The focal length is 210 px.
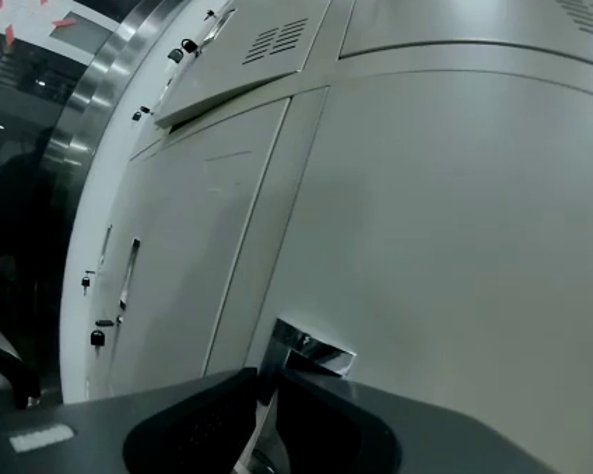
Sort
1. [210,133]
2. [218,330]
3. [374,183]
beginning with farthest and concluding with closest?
[210,133] → [218,330] → [374,183]

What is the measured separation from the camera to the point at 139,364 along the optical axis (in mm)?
177

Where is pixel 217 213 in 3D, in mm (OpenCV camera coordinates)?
(-62, -20, 162)

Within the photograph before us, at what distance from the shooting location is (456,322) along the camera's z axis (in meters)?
0.07

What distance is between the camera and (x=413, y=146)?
9.5 centimetres

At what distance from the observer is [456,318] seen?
6.6cm

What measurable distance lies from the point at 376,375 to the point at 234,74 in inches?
11.73

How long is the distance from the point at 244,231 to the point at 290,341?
0.08 meters

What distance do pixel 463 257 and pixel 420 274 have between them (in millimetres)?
18

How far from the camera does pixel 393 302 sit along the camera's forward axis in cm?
8.0

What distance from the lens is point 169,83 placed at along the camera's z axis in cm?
50.1

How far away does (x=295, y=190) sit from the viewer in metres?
0.12

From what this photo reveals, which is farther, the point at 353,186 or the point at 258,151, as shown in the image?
the point at 258,151

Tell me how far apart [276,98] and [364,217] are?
0.14 meters

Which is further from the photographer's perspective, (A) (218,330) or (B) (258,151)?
(B) (258,151)

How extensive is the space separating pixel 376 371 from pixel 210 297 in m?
0.12

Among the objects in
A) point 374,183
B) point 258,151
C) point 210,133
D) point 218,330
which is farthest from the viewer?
point 210,133

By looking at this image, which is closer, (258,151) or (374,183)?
(374,183)

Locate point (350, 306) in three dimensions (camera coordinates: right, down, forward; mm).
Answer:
(24, 30, 89)

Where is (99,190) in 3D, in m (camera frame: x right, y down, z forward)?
(-0.554, -0.155, 0.462)

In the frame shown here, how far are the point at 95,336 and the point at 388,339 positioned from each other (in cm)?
36.6

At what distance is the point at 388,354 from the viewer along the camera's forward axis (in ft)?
0.24

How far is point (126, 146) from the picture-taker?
0.50 m
